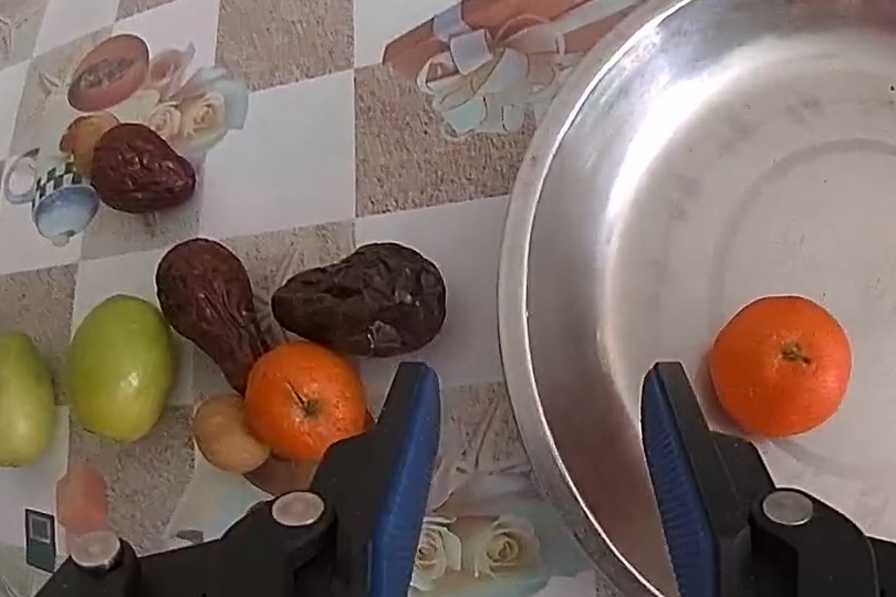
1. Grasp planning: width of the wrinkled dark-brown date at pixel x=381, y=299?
approx. 2.9 centimeters
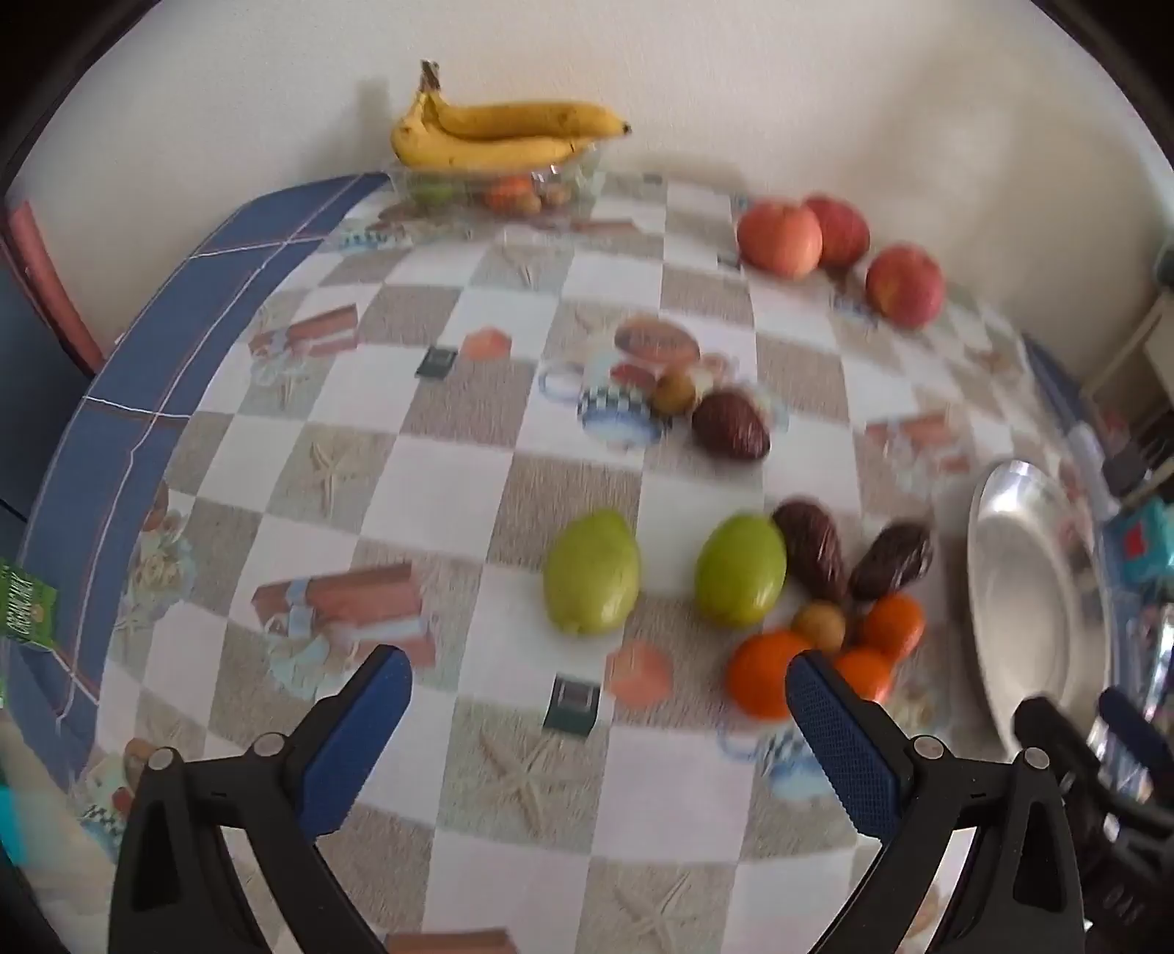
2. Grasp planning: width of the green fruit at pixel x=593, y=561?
approx. 3.6 centimeters
